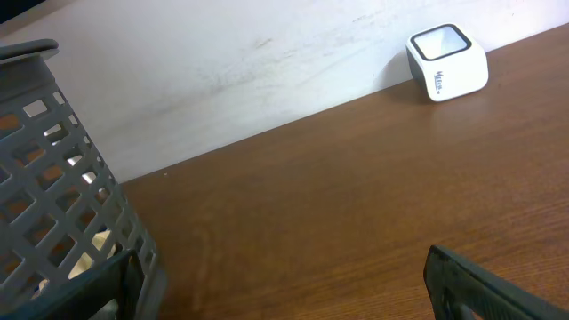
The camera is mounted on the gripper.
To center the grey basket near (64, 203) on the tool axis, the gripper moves 183 mm to the left and 64 mm down.
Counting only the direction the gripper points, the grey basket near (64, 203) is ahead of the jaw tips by 126 mm.
